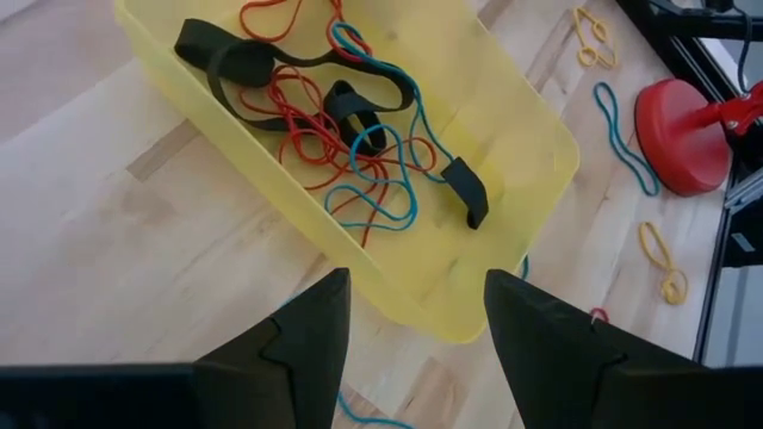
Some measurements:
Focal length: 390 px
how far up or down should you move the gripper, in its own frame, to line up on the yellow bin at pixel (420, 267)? down 0.073 m
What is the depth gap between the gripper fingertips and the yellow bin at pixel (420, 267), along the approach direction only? about 0.153 m
